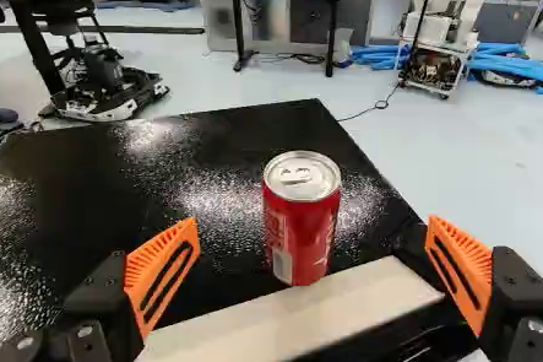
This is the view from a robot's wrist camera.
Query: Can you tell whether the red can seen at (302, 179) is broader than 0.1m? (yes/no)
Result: No.
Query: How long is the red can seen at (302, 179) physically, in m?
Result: About 0.111m.
